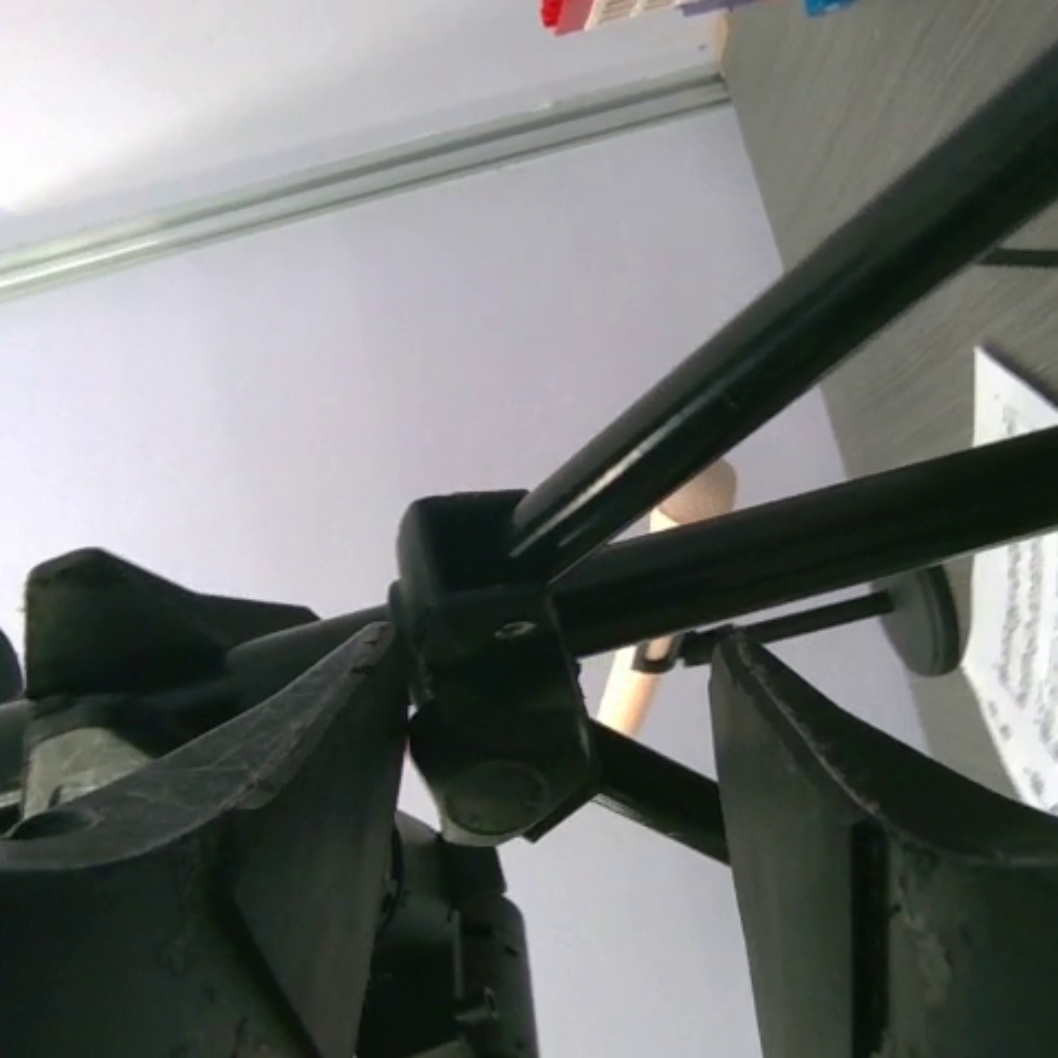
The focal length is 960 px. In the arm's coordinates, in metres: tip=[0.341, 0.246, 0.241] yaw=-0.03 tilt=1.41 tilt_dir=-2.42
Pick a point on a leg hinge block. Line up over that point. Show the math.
Leg hinge block: at (481, 640)
Where the gripper would land: (605, 644)
Gap right in the picture ≈ -0.006 m
Gap up in the picture ≈ 0.013 m
Picture right, in the arm's axes = (cos(yaw), sin(yaw)) = (cos(-0.03), sin(-0.03)) = (1.000, -0.030)
Picture up, in the arm's axes = (-sin(yaw), cos(yaw)) = (0.030, 1.000)
Move = gap right × picture right + gap up × picture up = -0.006 × (1.000, -0.030) + 0.013 × (0.030, 1.000) = (-0.006, 0.013) m
Target = tip + move = (0.341, 0.246) + (-0.006, 0.013) = (0.335, 0.259) m
Length of the move = √((-0.006)² + 0.013²) = 0.014 m
Lined up before moving (within 0.02 m)? 0.014 < 0.02, so yes
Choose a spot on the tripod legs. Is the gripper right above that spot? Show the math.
Tripod legs: at (977, 186)
Where the gripper would land: (605, 644)
Gap right in the picture ≈ -0.046 m (measured parallel to the ground, though from here the point appears right of the landing spot)
Gap up in the picture ≈ 0.046 m
Picture right, in the arm's axes = (cos(yaw), sin(yaw)) = (cos(-0.03), sin(-0.03)) = (1.000, -0.030)
Picture up, in the arm's axes = (-sin(yaw), cos(yaw)) = (0.030, 1.000)
Move = gap right × picture right + gap up × picture up = -0.046 × (1.000, -0.030) + 0.046 × (0.030, 1.000) = (-0.045, 0.047) m
Target = tip + move = (0.341, 0.246) + (-0.045, 0.047) = (0.296, 0.293) m
Length of the move = √((-0.045)² + 0.047²) = 0.065 m
Lined up (within 0.02 m)? 0.065 ≥ 0.02, so no
